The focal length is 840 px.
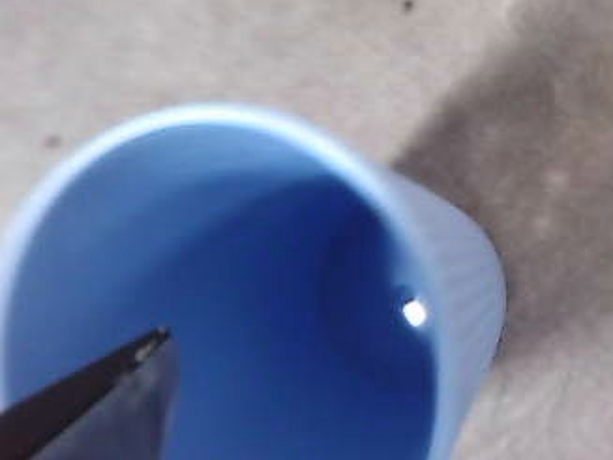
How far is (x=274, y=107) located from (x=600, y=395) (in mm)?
120

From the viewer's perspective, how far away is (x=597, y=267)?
0.695ft

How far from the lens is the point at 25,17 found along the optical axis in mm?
281

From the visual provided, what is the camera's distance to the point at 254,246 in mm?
209

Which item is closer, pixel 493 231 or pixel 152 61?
pixel 493 231

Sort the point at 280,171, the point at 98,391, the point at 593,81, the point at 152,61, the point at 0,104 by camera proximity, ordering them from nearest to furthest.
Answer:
the point at 98,391 → the point at 280,171 → the point at 593,81 → the point at 152,61 → the point at 0,104

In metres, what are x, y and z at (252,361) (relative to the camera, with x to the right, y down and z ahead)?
(-0.013, 0.031, 0.209)

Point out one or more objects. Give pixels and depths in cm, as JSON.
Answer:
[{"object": "upright blue ribbed cup", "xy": [233, 361], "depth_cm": 20.2}]

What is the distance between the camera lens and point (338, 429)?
0.673ft

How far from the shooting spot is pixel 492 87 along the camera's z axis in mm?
221

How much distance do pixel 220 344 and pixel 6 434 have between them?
0.101 m

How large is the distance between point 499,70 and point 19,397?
0.138 meters

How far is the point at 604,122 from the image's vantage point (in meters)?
0.209

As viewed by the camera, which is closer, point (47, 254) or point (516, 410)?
point (47, 254)

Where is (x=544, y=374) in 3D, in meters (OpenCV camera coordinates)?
(0.062, 0.038, 0.218)

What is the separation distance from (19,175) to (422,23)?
0.453 ft

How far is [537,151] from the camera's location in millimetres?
217

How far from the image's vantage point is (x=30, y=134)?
28.1 cm
